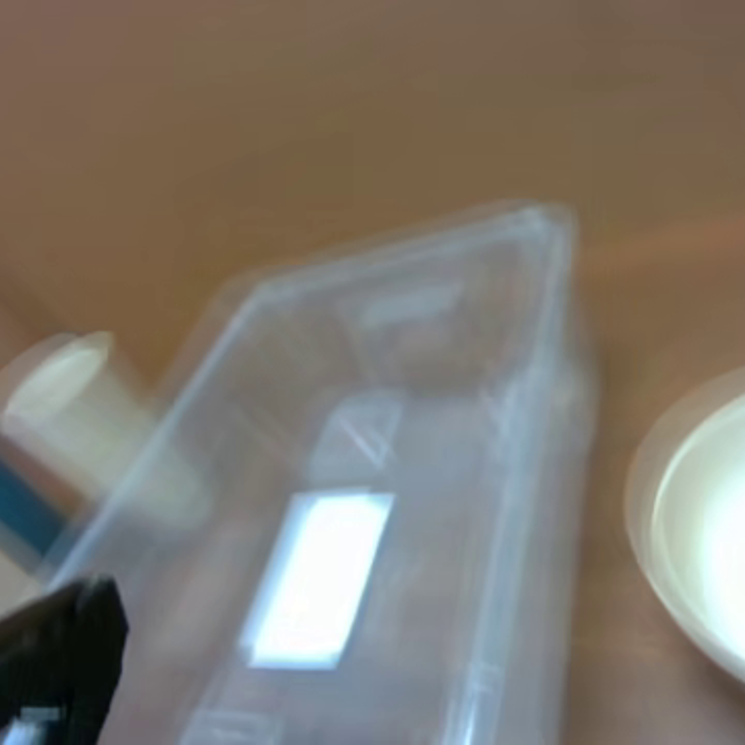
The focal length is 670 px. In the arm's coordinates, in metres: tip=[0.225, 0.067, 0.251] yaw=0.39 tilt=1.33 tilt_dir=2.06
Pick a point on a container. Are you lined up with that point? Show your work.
Container: pixel (348, 611)
Where the gripper would land if it went straight down: below the image
Offset right in the image: about -0.176 m
Offset up in the image: about 0.188 m
Image right, in the arm's axes = (cos(yaw), sin(yaw)) = (cos(0.39), sin(0.39)) = (0.925, 0.380)
Image up, in the arm's axes = (-sin(yaw), cos(yaw)) = (-0.380, 0.925)
Move = offset right * image right + offset up * image up = -0.176 * (0.925, 0.380) + 0.188 * (-0.380, 0.925) = (-0.234, 0.107) m
Target = tip + move = (0.225, 0.067) + (-0.234, 0.107) = (-0.009, 0.174) m
Distance to move = sqrt((-0.234)^2 + 0.107^2) = 0.257 m
Lined up (within 0.02 m)? 0.257 >= 0.02, so no
